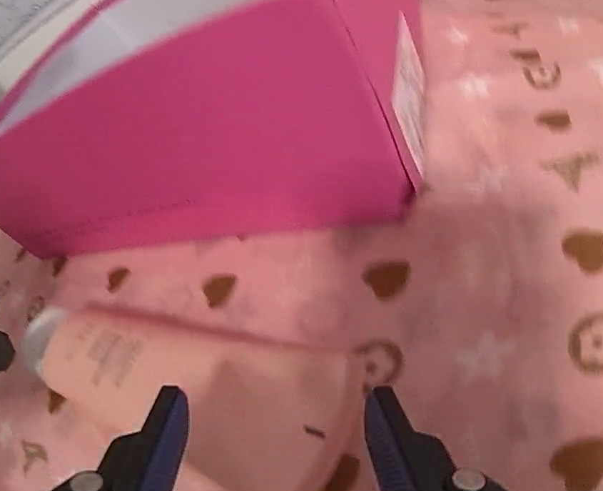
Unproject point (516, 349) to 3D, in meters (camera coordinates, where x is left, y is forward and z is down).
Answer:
(-0.069, 0.125, 0.031)

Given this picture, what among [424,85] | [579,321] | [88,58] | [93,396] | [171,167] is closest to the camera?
[579,321]

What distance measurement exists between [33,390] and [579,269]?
10.76 inches

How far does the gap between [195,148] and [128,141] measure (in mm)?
31

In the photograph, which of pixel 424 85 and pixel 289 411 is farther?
pixel 424 85

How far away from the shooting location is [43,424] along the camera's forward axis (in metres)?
0.188

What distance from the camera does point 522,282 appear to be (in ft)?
0.453

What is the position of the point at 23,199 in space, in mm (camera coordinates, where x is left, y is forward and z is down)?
(170, 231, -32)

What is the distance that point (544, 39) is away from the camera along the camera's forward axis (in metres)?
0.225

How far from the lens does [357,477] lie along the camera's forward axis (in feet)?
0.392

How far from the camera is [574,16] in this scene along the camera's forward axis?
0.233m

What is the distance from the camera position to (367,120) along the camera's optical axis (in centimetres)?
14.2

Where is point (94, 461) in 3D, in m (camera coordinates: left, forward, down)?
(0.091, 0.161, 0.094)

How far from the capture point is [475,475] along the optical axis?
7.4 cm

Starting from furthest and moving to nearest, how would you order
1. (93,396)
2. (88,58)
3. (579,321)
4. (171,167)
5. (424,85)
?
(88,58), (424,85), (171,167), (93,396), (579,321)

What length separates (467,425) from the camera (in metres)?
0.116

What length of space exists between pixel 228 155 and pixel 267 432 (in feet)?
0.343

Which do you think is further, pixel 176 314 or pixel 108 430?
pixel 176 314

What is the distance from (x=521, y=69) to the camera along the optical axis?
209mm

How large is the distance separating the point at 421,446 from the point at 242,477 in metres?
0.063

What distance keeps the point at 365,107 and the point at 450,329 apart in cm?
7.8

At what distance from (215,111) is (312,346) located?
0.092m

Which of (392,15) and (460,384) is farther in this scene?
(392,15)
